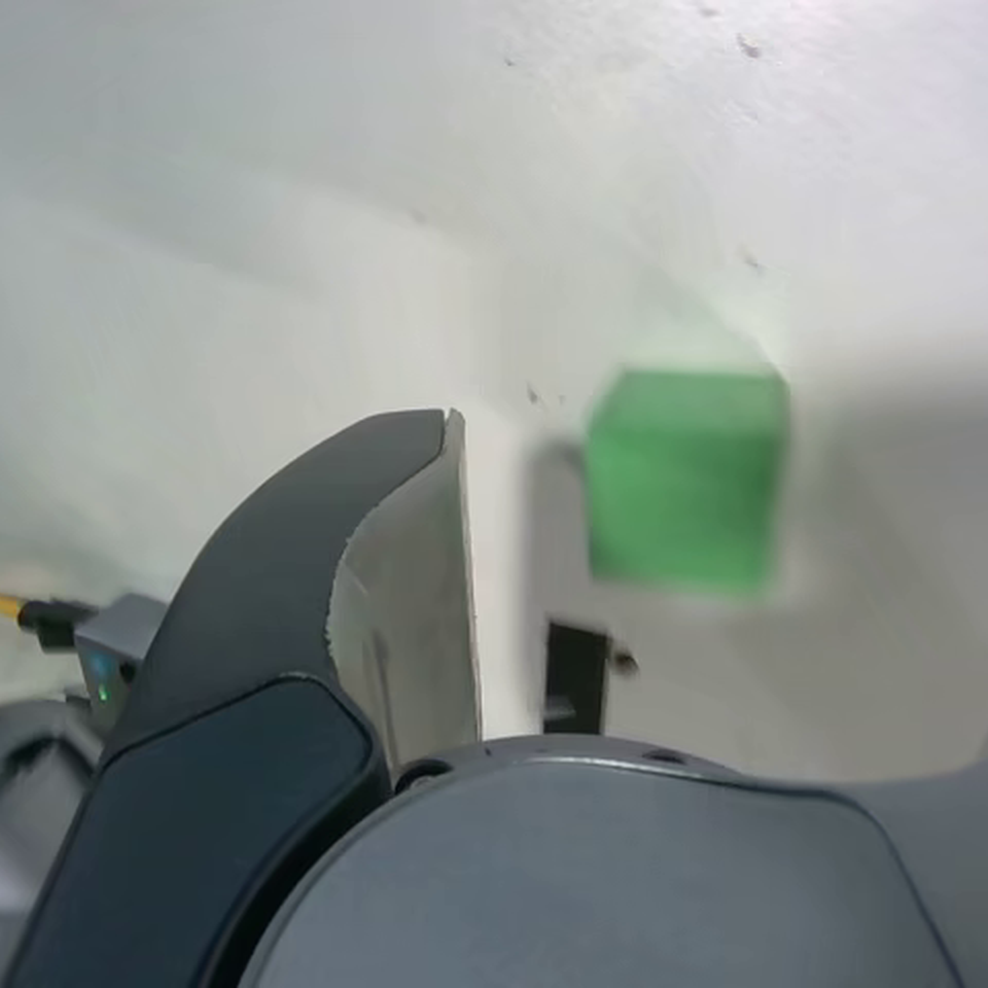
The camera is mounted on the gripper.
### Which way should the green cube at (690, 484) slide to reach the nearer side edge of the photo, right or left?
right

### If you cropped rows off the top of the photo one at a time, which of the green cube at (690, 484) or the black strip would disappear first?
the green cube

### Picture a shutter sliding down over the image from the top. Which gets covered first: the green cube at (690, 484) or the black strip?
the green cube

